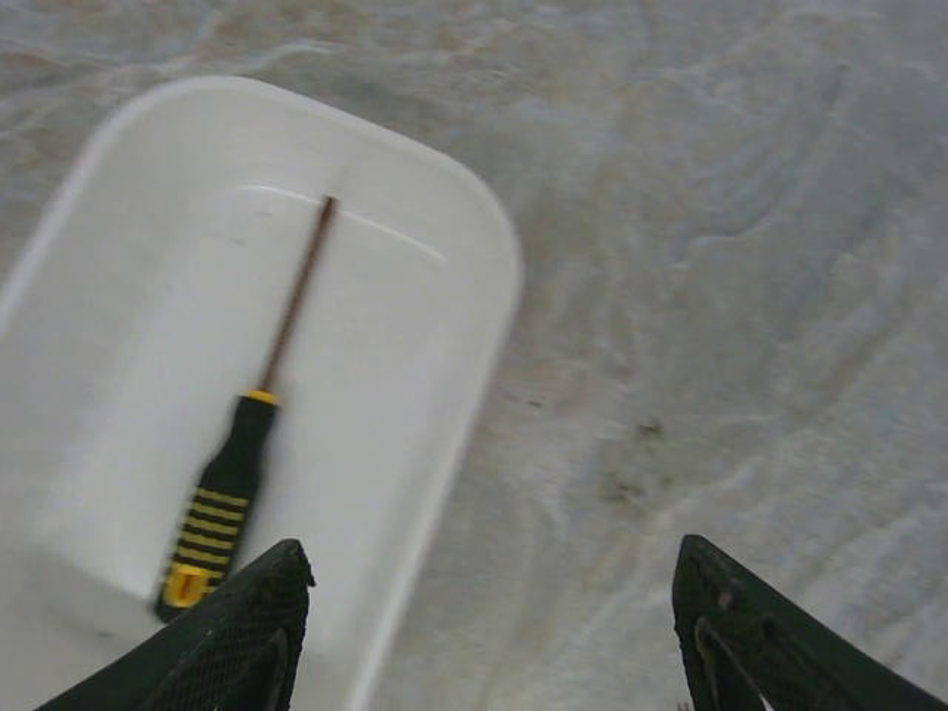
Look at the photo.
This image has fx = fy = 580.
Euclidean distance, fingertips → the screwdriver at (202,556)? About 6.7 inches
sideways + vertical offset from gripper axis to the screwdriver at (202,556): 4.3 inches to the left, 3.6 inches down
